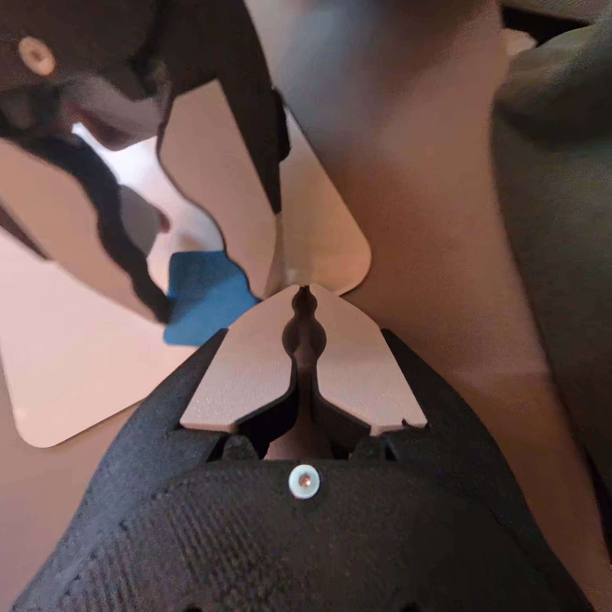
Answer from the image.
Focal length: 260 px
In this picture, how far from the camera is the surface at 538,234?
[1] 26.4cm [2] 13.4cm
[2]
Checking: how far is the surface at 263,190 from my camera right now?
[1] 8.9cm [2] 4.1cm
[1]
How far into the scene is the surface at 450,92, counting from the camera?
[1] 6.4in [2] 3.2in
[1]
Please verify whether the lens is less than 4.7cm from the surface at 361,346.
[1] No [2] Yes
[1]
